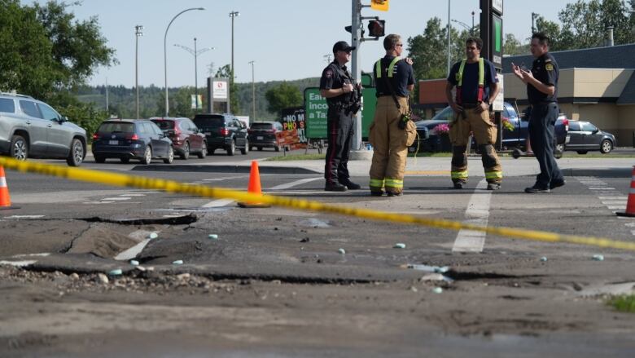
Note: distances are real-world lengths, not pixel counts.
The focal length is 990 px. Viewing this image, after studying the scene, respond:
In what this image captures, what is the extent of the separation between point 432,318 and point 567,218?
5.15 metres

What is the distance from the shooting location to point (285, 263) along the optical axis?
6.86m

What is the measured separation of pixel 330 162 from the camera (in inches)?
516

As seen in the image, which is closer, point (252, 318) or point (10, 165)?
point (252, 318)

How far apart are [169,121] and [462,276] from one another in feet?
99.3

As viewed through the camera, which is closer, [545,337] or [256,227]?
[545,337]

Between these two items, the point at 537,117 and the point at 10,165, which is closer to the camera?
the point at 10,165

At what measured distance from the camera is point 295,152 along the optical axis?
142ft

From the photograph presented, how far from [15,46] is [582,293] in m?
51.7

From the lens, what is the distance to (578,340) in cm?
464

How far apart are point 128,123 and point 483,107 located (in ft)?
63.1

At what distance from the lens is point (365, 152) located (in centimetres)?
2353

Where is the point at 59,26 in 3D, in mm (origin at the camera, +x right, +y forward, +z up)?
(-17353, 66562, 10253)

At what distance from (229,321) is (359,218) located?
15.9 feet

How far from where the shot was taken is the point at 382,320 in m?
5.05

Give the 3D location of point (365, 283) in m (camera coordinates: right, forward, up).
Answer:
(0.30, 6.21, -0.65)

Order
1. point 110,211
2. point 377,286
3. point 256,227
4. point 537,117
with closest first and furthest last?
point 377,286 < point 256,227 < point 110,211 < point 537,117

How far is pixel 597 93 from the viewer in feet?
194

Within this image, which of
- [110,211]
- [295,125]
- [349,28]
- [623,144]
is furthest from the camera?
[623,144]

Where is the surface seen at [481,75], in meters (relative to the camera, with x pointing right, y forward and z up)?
(2.13, 12.85, 1.34)

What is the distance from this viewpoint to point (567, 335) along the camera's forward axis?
4.74 m

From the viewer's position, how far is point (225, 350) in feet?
14.6

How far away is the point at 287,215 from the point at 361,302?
4.70 m
